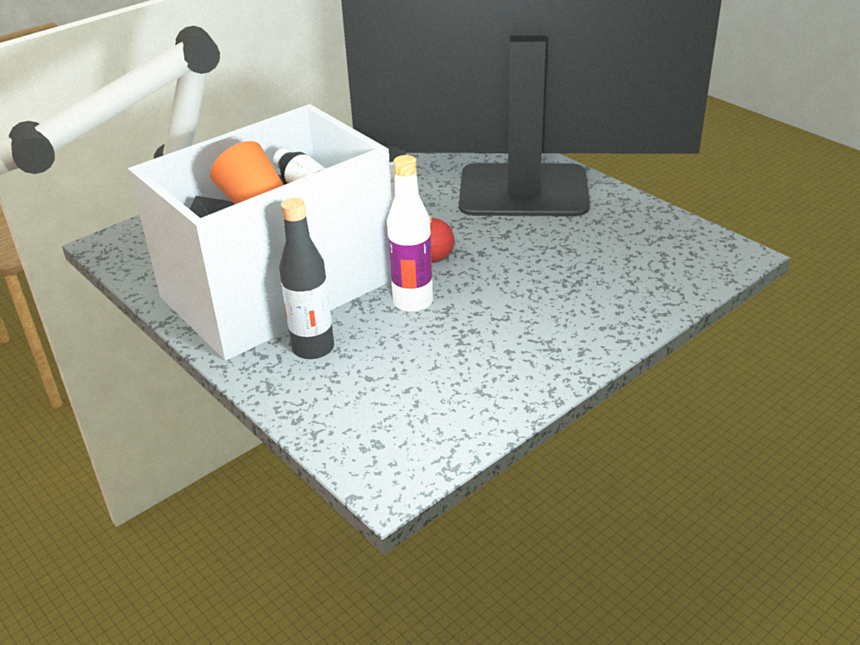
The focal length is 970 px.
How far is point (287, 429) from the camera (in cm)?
123.1
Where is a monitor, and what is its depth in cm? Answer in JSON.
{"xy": [529, 87], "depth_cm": 153.7}
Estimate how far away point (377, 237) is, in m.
1.422
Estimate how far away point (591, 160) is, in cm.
361.4
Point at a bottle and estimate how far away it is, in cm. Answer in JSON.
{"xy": [409, 241], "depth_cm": 134.7}
